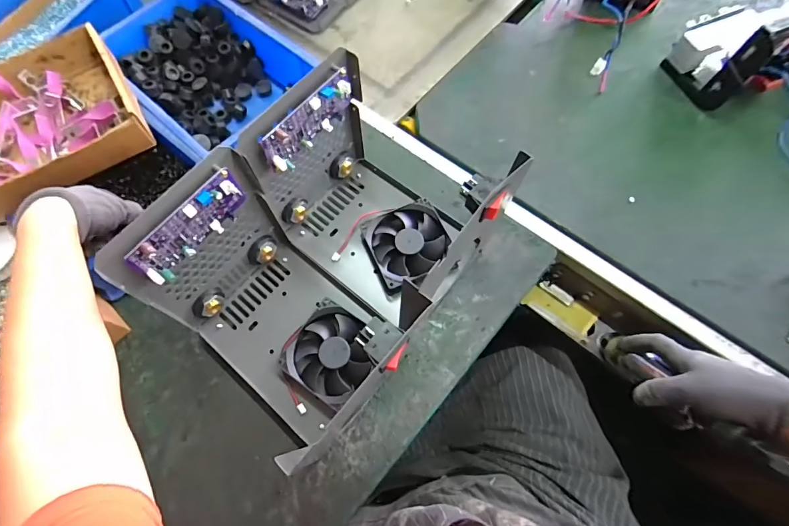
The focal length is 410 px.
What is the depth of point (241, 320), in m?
0.33
